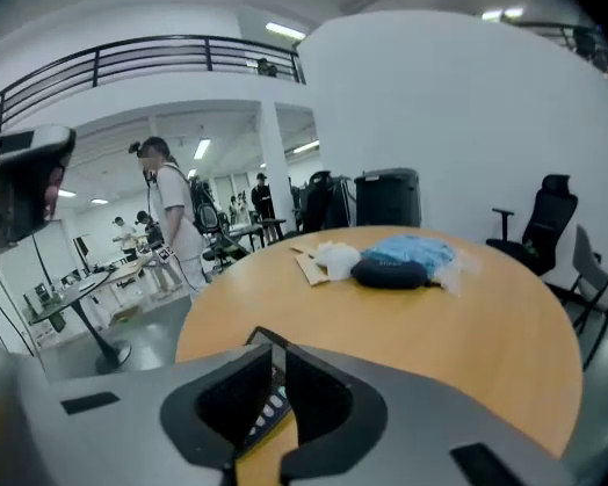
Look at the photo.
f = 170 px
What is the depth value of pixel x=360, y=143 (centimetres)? 209.7cm
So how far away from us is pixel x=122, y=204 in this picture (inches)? 124.3in
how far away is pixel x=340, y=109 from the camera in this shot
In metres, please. 2.109m
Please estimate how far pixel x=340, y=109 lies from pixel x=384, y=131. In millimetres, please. 727mm
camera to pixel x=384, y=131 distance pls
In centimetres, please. 182.7cm
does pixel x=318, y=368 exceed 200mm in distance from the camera no
